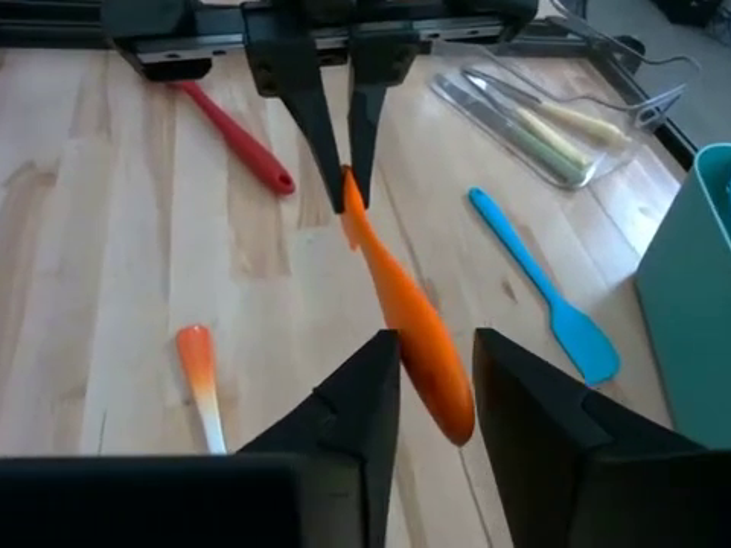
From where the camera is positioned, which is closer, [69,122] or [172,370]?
[172,370]

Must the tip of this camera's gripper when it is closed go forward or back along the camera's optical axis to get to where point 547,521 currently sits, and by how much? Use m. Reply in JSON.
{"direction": "back", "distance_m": 0.039}

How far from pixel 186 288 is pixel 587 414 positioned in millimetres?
343

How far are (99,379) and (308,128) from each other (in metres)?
0.216

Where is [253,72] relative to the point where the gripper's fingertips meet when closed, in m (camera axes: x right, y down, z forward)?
(-0.067, -0.107, 0.113)

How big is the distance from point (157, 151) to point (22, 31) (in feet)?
0.722

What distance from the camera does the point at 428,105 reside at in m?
0.551

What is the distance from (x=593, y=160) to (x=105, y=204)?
18.35 inches

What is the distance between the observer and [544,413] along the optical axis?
0.225 ft

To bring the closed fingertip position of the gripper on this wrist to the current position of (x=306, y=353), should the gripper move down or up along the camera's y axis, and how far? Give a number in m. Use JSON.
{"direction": "down", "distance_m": 0.037}

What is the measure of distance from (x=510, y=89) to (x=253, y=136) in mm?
311

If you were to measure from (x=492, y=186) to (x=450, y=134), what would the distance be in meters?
0.085

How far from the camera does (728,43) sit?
293.4cm

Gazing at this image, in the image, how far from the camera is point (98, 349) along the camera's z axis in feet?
1.095

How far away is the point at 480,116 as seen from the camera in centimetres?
54.6

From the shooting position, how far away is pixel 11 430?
0.297 meters

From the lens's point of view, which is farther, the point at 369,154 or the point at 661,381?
the point at 661,381

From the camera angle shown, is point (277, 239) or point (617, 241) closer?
point (277, 239)

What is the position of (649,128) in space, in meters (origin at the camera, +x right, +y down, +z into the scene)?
(0.302, -0.155, 0.503)

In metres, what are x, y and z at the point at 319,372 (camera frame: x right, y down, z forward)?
(-0.031, 0.066, 0.339)

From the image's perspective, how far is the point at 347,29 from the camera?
0.227 meters

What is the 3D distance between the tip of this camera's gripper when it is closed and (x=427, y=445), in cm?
22.6

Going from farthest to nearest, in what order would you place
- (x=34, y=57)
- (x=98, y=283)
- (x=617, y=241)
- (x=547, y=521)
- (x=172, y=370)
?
(x=34, y=57) → (x=617, y=241) → (x=98, y=283) → (x=172, y=370) → (x=547, y=521)

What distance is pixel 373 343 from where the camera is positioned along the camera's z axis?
9.7 cm

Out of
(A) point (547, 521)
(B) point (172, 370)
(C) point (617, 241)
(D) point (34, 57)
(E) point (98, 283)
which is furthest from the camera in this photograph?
(D) point (34, 57)

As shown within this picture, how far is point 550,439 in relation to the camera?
0.067m

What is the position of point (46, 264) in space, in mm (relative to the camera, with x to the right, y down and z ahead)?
(-229, -7, 370)
